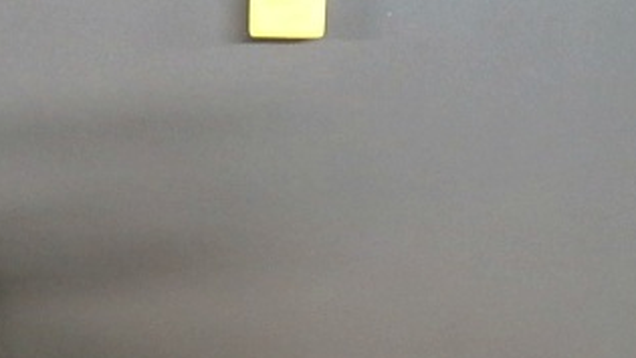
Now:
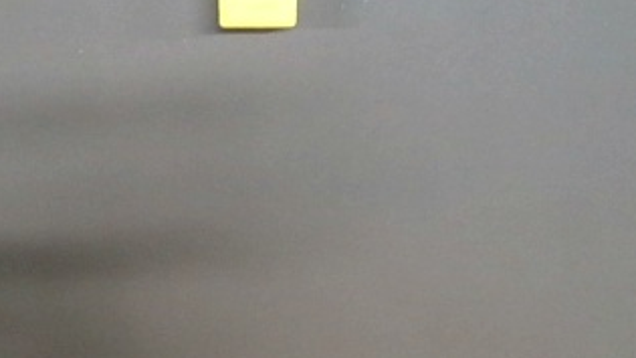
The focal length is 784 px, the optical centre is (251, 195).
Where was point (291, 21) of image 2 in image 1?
[319, 32]
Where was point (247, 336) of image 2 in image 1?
[265, 340]
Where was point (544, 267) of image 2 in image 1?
[557, 277]
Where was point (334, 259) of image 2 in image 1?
[352, 266]
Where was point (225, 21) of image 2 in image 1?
[254, 30]
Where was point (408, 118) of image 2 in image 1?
[428, 129]
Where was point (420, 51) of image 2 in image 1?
[441, 64]
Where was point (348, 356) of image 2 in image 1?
out of view
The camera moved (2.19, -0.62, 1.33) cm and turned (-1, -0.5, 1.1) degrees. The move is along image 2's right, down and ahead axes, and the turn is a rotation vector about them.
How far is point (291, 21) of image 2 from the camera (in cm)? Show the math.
Same point in image 1: (319, 32)
Lens distortion: small
Corrected for the turn = (319, 32) rotated by (1, 0.5, -1.1) degrees = (323, 16)
Disparity in x = 323 - 291 = 32 px
Pixels from centre = 323 - 251 = 72 px
Depth = (focal length · move right - pixels from centre · move ahead) / disparity = (784 · 2.19 - 72 · 1.33) / 32 = (1716.96 - 95.76) / 32 = 1621.2 / 32 = 50.7 cm
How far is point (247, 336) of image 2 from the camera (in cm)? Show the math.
Same point in image 1: (265, 340)
Lens distortion: small
Corrected for the turn = (265, 340) rotated by (1, 0.5, -1.1) degrees = (274, 326)
Disparity in x = 274 - 247 = 27 px
Pixels from centre = 274 - 251 = 23 px
Depth = (focal length · move right - pixels from centre · move ahead) / disparity = (784 · 2.19 - 23 · 1.33) / 27 = (1716.96 - 30.59) / 27 = 1686.37 / 27 = 62.5 cm
